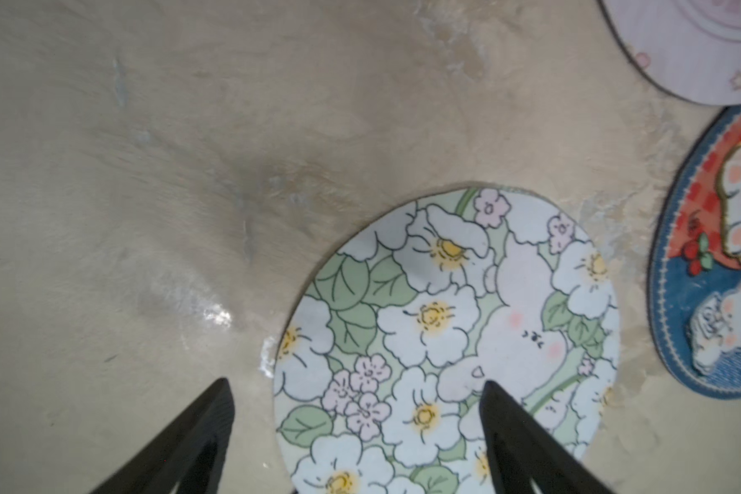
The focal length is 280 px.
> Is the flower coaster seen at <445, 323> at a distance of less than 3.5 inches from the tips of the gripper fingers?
yep
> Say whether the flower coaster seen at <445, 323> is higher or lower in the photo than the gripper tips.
higher
